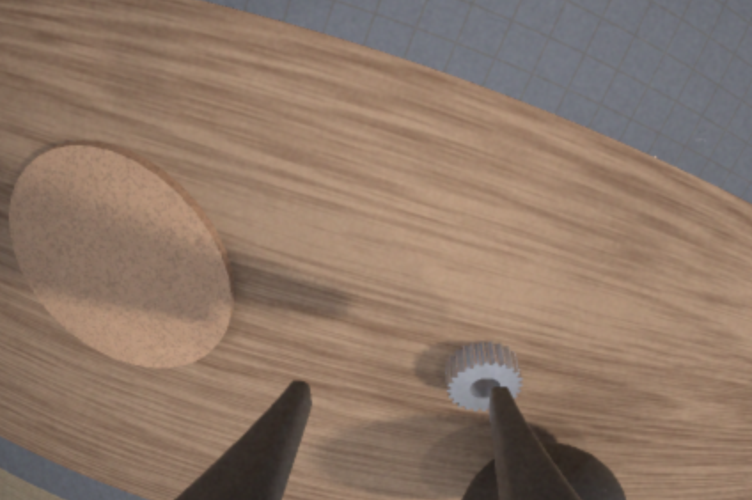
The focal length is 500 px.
Along the tool axis, the gear at pixel x=479, y=366 sits beyond the tool tip by 0.030 m.
Straight-line range from the fingertips to the coaster at pixel x=121, y=254: 0.098 m.
The ball at pixel x=580, y=474 is positioned to the gripper's right.
Measured from the fingertips in the gripper frame, the spot at x=320, y=460 lies 0.043 m to the left, 0.077 m down and 0.056 m forward.
